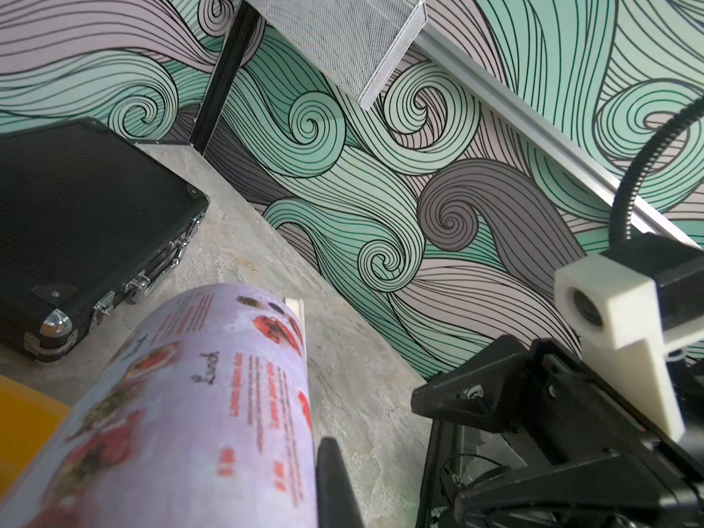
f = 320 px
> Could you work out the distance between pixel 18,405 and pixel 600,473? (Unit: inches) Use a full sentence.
The straight-line distance between pixel 18,405 and pixel 600,473 is 13 inches.
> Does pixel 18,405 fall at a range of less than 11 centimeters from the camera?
no
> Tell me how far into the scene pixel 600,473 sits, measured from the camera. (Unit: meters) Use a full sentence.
In this image, the depth of pixel 600,473 is roughly 0.16 meters.
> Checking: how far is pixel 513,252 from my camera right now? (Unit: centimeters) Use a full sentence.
Pixel 513,252 is at a depth of 59 centimeters.
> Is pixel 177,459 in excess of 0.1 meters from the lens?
no
